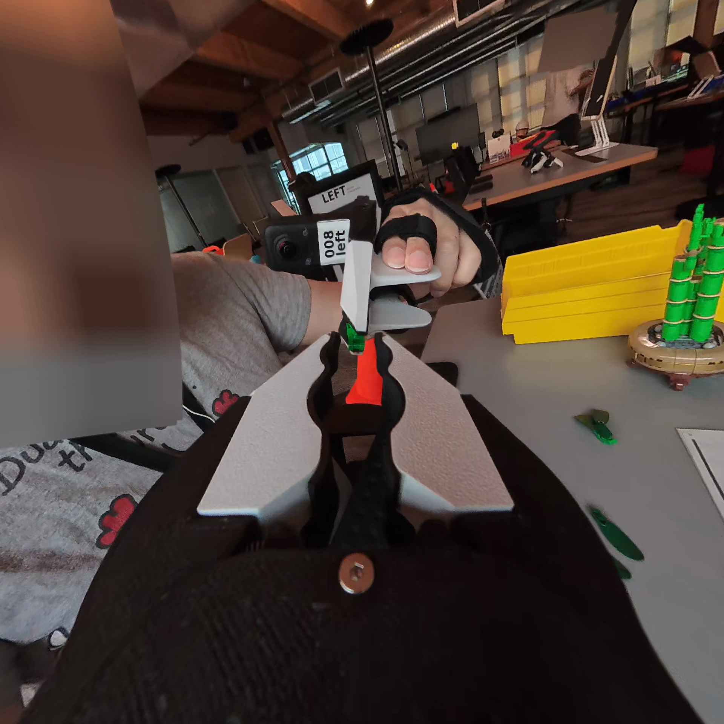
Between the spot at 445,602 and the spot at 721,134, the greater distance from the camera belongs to the spot at 721,134.
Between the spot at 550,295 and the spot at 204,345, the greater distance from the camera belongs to the spot at 550,295.
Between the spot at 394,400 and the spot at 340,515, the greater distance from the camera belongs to the spot at 340,515.
